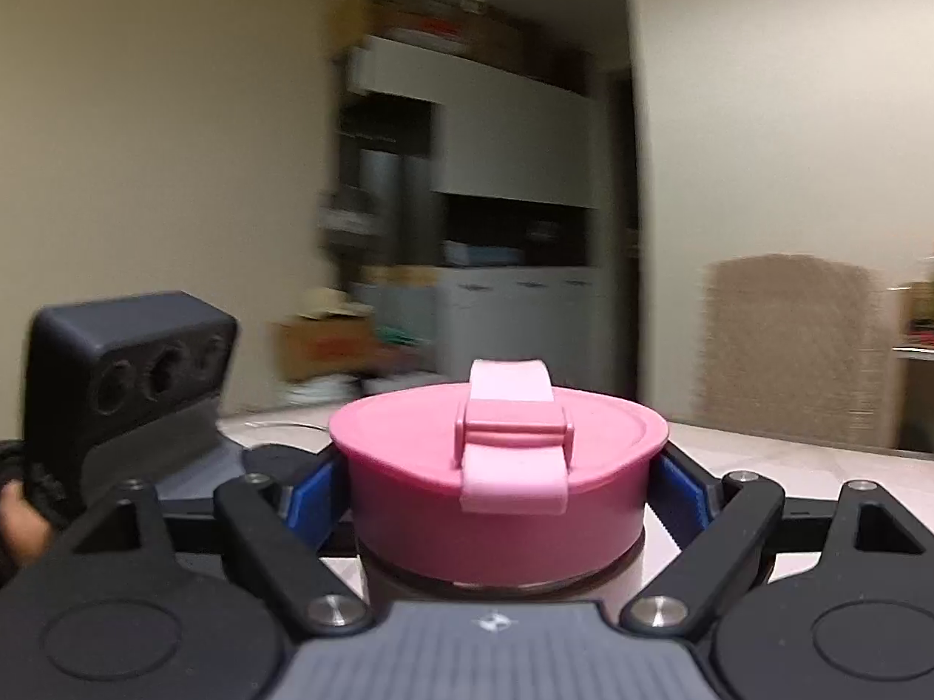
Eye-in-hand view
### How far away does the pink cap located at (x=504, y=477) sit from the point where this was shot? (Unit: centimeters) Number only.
10.5

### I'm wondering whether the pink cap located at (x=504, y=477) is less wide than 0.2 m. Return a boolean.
True

